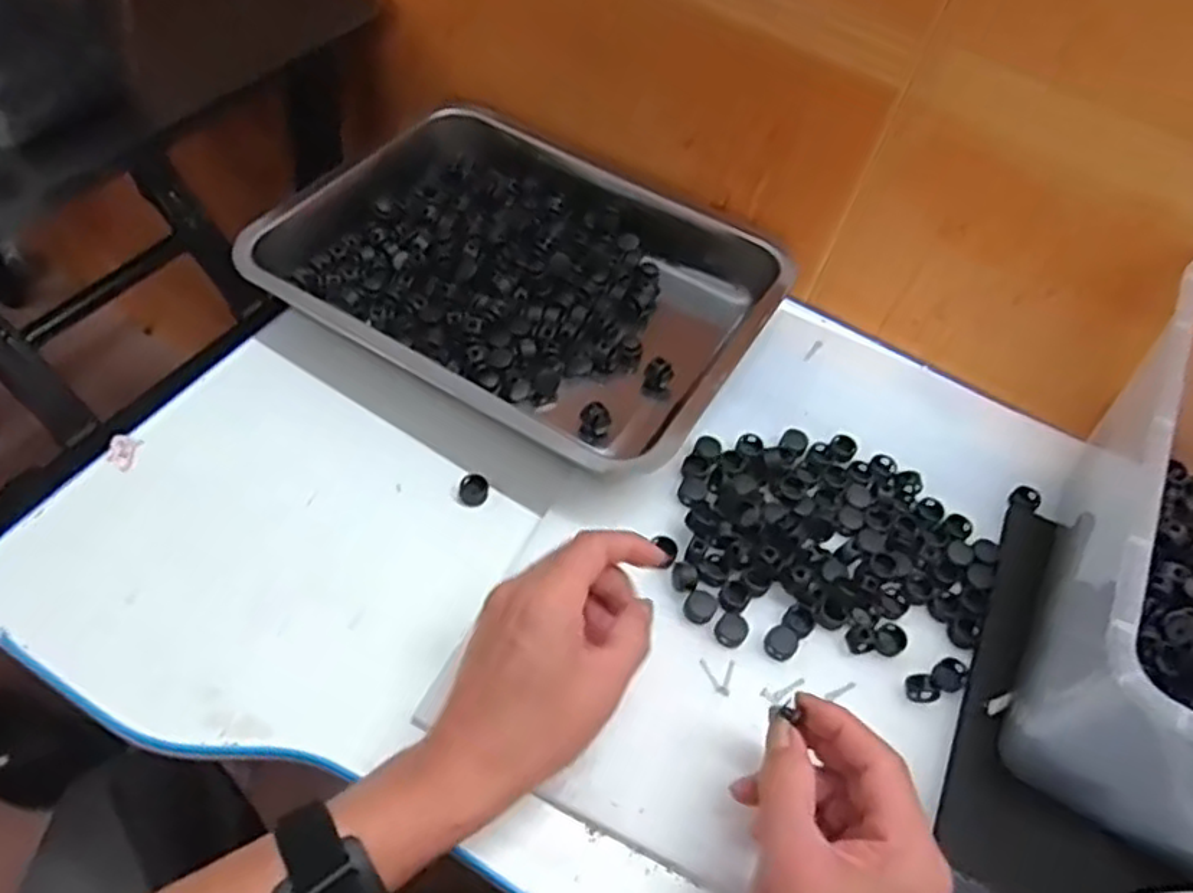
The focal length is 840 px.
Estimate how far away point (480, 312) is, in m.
0.545
